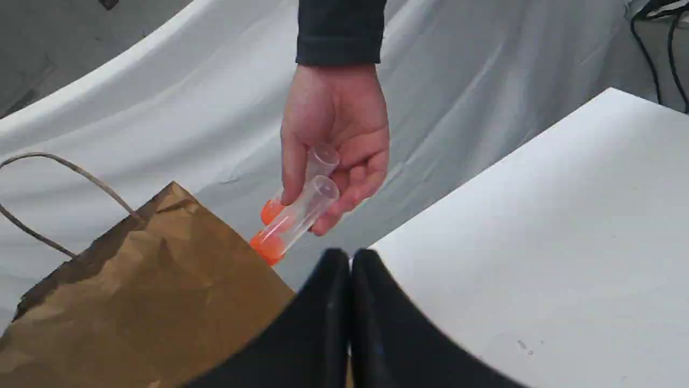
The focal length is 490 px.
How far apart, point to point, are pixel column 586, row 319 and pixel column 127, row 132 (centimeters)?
Roughly 106.3 cm.

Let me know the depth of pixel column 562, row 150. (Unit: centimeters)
Roughly 59.1 cm.

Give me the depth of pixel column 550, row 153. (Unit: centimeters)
Roughly 60.3 cm.

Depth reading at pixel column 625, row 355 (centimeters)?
Roughly 32.9 cm.

